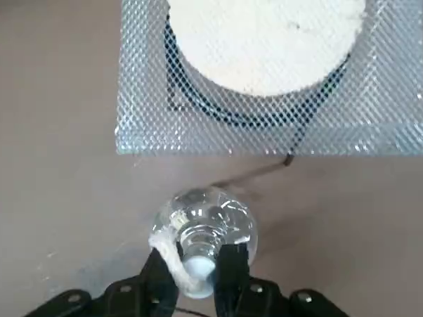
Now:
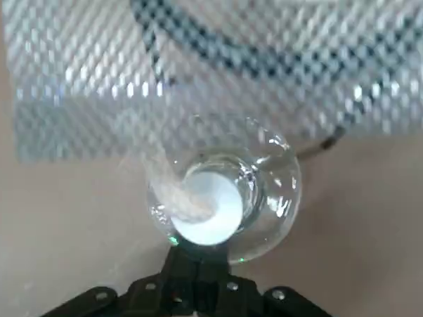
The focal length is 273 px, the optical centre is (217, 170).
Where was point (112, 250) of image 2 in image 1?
[121, 231]
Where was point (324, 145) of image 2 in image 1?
[285, 163]
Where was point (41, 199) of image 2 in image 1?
[69, 188]
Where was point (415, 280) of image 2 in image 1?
[344, 265]
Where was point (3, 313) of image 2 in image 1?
[28, 276]
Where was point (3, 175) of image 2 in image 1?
[40, 167]
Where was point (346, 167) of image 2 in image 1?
[299, 180]
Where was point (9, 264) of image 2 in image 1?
[37, 237]
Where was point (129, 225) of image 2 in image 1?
[136, 212]
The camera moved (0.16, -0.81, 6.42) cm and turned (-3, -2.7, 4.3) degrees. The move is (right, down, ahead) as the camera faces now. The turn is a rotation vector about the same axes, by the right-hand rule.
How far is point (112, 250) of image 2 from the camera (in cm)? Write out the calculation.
In image 1: (121, 231)
Lens distortion: small
With the camera's turn undone = (121, 231) rotated by (3, 2.7, -4.3) degrees = (140, 222)
Parallax in x = 140 - 112 = 28 px
Pixels from centre = 140 - 217 = -77 px
Depth = (focal length * move right - pixels from centre * move ahead) / parallax = (273 * 0.16 - (-77) * 6.42) / 28 = (43.68 - (-494.34)) / 28 = 538.02 / 28 = 19.2 cm
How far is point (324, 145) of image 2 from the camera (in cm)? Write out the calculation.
In image 1: (285, 163)
Lens distortion: small
With the camera's turn undone = (285, 163) rotated by (3, 2.7, -4.3) degrees = (298, 143)
Parallax in x = 298 - 324 = -26 px
Pixels from centre = 298 - 217 = 81 px
Depth = (focal length * move right - pixels from centre * move ahead) / parallax = (273 * 0.16 - 81 * 6.42) / (-26) = (43.68 - 520.02) / (-26) = -476.34 / (-26) = 18.3 cm
